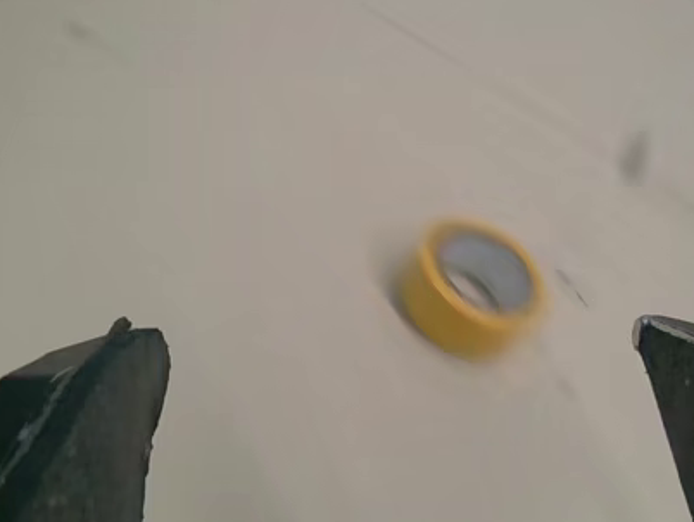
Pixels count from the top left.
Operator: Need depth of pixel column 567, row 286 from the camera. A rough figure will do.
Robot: roughly 10 inches
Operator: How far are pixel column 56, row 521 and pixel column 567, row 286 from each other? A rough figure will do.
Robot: roughly 9 inches
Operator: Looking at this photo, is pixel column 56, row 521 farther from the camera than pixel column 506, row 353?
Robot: no
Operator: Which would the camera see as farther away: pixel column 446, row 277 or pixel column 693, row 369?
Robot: pixel column 446, row 277
